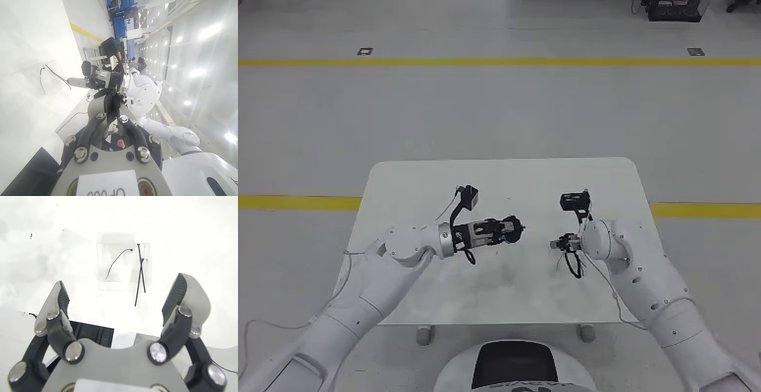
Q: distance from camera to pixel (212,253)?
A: 204 mm
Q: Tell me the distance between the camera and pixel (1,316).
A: 1275 mm
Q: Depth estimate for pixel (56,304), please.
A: 94 mm
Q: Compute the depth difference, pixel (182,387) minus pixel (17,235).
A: -165 mm
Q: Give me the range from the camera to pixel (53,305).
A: 93 mm
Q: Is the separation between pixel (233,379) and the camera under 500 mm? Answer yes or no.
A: no
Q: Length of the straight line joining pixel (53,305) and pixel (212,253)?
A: 272 mm
